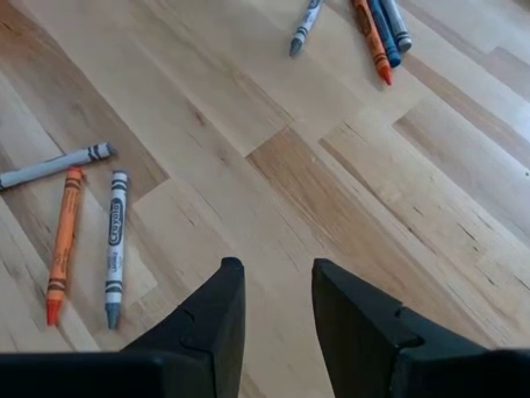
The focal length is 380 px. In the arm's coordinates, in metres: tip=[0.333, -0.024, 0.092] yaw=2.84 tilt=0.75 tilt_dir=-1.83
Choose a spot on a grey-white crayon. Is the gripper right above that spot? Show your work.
Grey-white crayon: at (1, 180)
Where the gripper would land: (274, 316)
Error right in the image ≈ -0.164 m
Error up in the image ≈ 0.078 m
Image right, in the arm's axes = (cos(yaw), sin(yaw)) = (cos(2.84), sin(2.84)) = (-0.955, 0.297)
Image up, in the arm's axes = (-sin(yaw), cos(yaw)) = (-0.297, -0.955)
Move = error right * image right + error up * image up = -0.164 * (-0.955, 0.297) + 0.078 * (-0.297, -0.955) = (0.133, -0.123) m
Target = tip + move = (0.333, -0.024) + (0.133, -0.123) = (0.466, -0.147) m
Length of the move = sqrt(0.133^2 + (-0.123)^2) = 0.181 m
Lined up (within 0.02 m)? 0.181 >= 0.02, so no
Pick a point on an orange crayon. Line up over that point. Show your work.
Orange crayon: at (73, 179)
Where the gripper would land: (274, 316)
Error right in the image ≈ -0.121 m
Error up in the image ≈ 0.079 m
Image right, in the arm's axes = (cos(yaw), sin(yaw)) = (cos(2.84), sin(2.84)) = (-0.955, 0.297)
Image up, in the arm's axes = (-sin(yaw), cos(yaw)) = (-0.297, -0.955)
Move = error right * image right + error up * image up = -0.121 * (-0.955, 0.297) + 0.079 * (-0.297, -0.955) = (0.092, -0.111) m
Target = tip + move = (0.333, -0.024) + (0.092, -0.111) = (0.425, -0.135) m
Length of the move = sqrt(0.092^2 + (-0.111)^2) = 0.144 m
Lined up before the move (within 0.02 m)? 0.144 >= 0.02, so no
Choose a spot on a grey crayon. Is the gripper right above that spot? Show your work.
Grey crayon: at (396, 22)
Where the gripper would land: (274, 316)
Error right in the image ≈ 0.093 m
Error up in the image ≈ 0.208 m
Image right, in the arm's axes = (cos(yaw), sin(yaw)) = (cos(2.84), sin(2.84)) = (-0.955, 0.297)
Image up, in the arm's axes = (-sin(yaw), cos(yaw)) = (-0.297, -0.955)
Move = error right * image right + error up * image up = 0.093 * (-0.955, 0.297) + 0.208 * (-0.297, -0.955) = (-0.151, -0.171) m
Target = tip + move = (0.333, -0.024) + (-0.151, -0.171) = (0.182, -0.195) m
Length of the move = sqrt((-0.151)^2 + (-0.171)^2) = 0.228 m
Lined up (within 0.02 m)? 0.228 >= 0.02, so no
